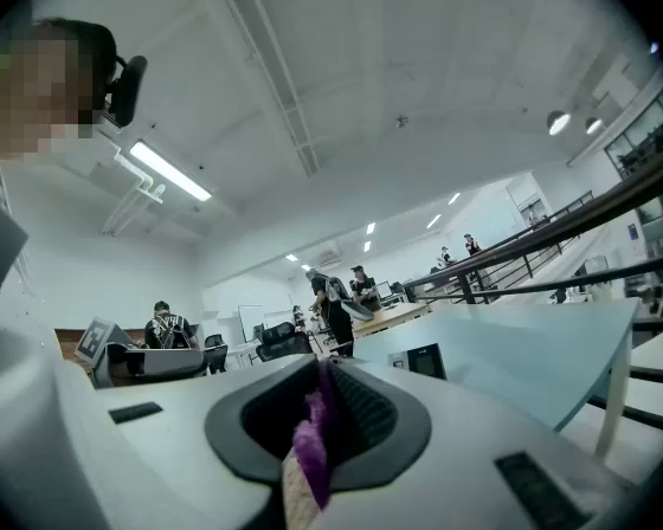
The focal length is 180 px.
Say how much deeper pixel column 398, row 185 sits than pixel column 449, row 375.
8.2 ft
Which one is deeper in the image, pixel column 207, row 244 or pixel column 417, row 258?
pixel column 417, row 258
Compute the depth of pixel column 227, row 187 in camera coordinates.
8.9 ft
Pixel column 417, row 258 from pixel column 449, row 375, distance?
18.5 ft
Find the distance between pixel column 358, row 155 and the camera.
10.0 ft
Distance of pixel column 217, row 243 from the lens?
10.6 ft
